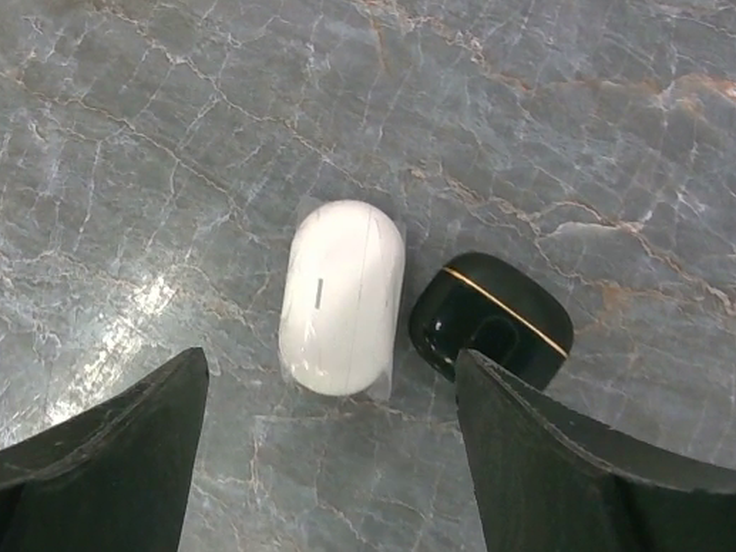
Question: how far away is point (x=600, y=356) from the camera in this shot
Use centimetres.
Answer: Approx. 21.3 centimetres

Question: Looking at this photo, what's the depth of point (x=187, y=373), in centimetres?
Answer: Approx. 12.6 centimetres

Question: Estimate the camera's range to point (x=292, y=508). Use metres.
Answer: Approx. 0.203 metres

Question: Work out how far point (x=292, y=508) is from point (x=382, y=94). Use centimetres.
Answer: Approx. 15.9 centimetres

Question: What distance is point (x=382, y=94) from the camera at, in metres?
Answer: Approx. 0.212 metres

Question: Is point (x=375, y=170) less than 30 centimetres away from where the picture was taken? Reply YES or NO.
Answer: YES

